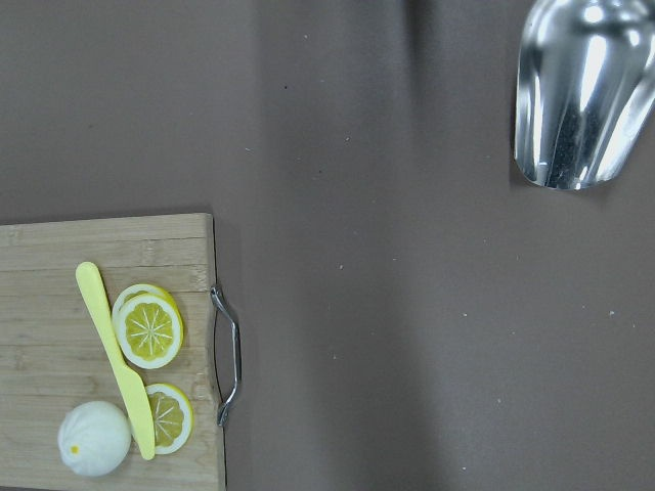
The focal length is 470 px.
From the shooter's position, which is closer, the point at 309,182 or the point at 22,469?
the point at 309,182

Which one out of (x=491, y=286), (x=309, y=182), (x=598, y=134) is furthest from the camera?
(x=309, y=182)

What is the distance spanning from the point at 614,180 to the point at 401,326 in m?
0.190

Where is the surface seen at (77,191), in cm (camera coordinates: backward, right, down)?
(-43.0, -22.9, -4.8)

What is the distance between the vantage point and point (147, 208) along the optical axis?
0.416 metres

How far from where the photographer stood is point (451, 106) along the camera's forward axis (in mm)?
365

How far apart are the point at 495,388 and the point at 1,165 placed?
0.482 metres

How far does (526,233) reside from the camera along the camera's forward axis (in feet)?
1.166

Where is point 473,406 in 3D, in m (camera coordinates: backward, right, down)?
(-0.365, 0.111, 0.125)

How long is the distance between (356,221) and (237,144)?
120 mm

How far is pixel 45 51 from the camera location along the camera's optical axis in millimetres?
436

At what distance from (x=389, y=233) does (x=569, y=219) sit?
133 millimetres

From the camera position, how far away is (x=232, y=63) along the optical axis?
0.400 m

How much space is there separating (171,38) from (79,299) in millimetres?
241

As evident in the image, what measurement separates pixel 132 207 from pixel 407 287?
0.250 meters

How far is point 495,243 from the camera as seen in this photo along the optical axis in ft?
1.181

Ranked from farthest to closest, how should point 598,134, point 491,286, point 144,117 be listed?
1. point 144,117
2. point 491,286
3. point 598,134

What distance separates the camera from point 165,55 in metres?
0.412

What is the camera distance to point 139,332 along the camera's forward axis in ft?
1.257

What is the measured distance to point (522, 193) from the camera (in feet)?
1.167

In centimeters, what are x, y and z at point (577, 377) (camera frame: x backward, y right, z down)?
(-35.0, 18.4, 9.9)

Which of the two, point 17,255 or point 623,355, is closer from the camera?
point 623,355
